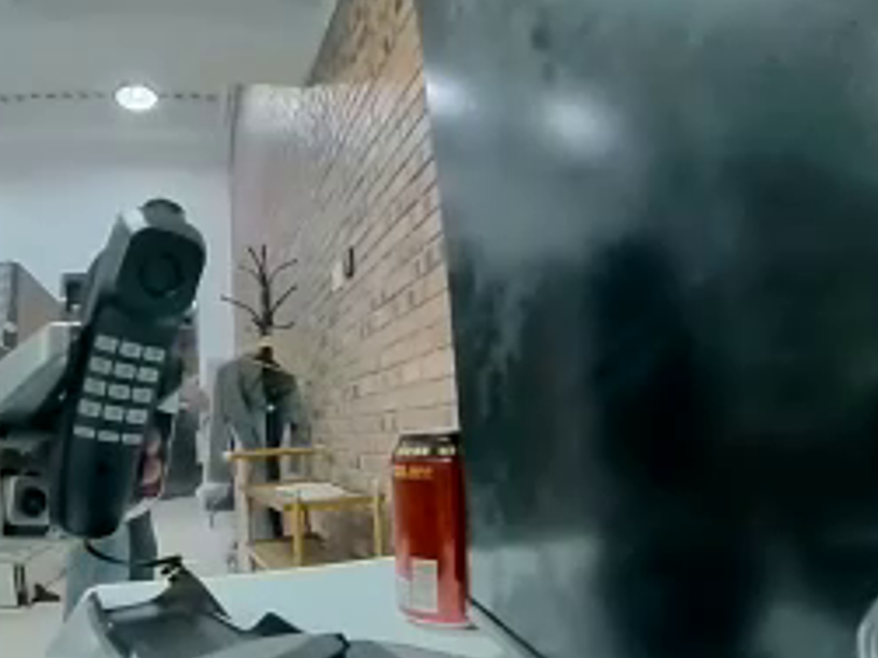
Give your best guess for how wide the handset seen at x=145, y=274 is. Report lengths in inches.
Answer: 2.0 inches
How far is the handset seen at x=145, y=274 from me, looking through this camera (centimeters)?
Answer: 23.0 centimeters
